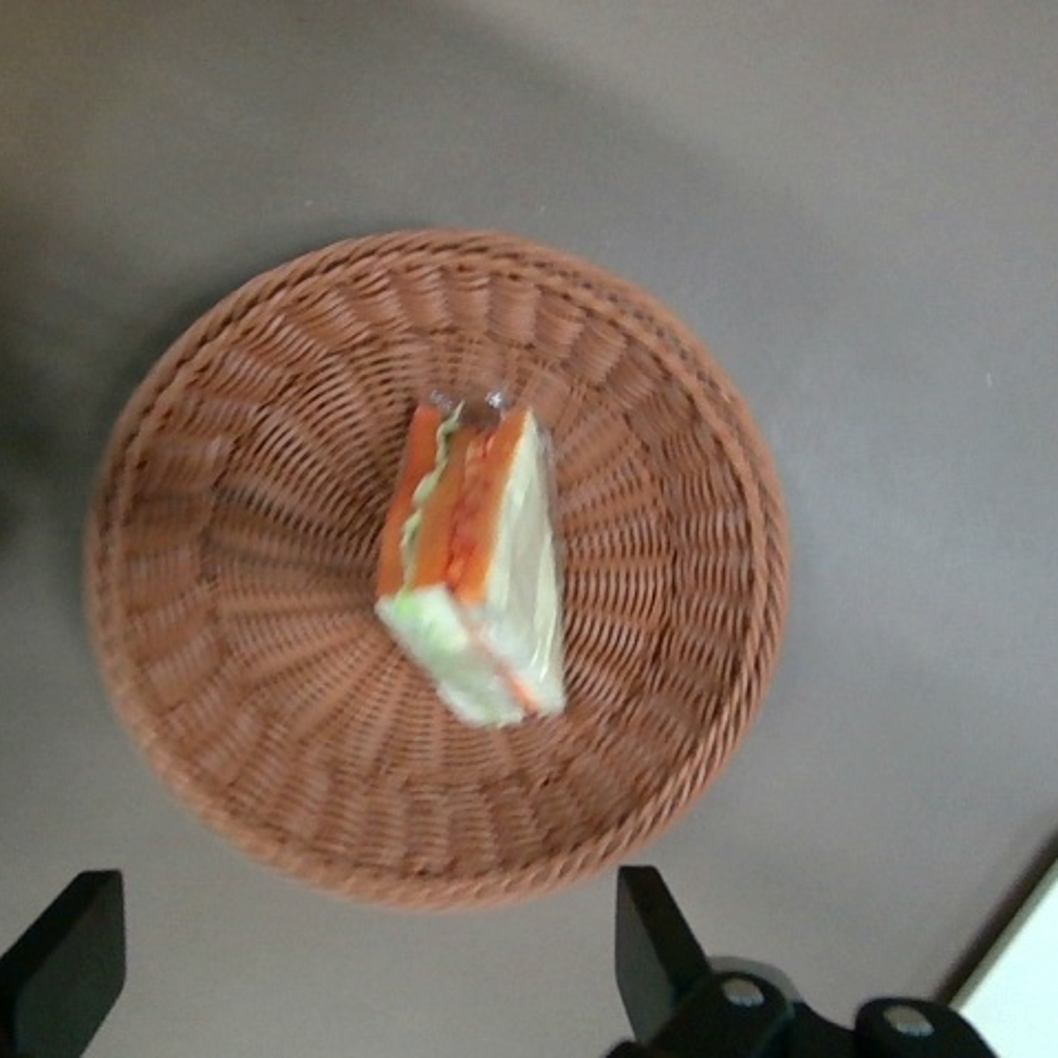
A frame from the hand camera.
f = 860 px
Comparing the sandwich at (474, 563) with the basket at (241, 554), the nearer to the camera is the sandwich.
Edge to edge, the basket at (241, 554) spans 29.1 cm.
